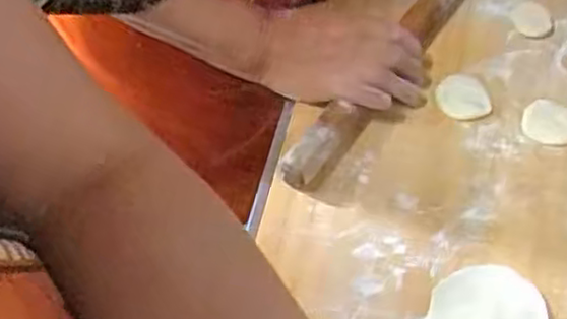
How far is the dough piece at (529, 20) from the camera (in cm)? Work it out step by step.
Edges: (511, 20), (552, 20)
Real span ≈ 3.8 cm
Apparent span = 552 - 511 = 41 px
Focal length ≈ 700 px
Depth = focal length * real span / apparent span = 700 * 3.8 / 41 = 64.9 cm
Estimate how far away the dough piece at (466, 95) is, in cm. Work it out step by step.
Edges: (434, 98), (490, 98)
Real span ≈ 4.7 cm
Apparent span = 490 - 434 = 56 px
Depth = focal length * real span / apparent span = 700 * 4.7 / 56 = 58.8 cm
